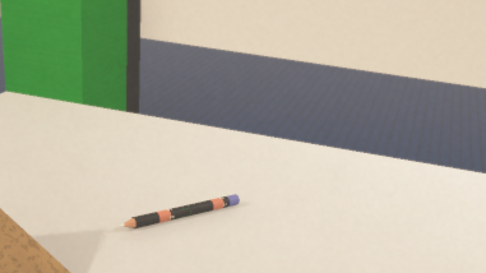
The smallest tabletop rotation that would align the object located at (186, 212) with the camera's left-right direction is 35°.
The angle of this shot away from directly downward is 70°.
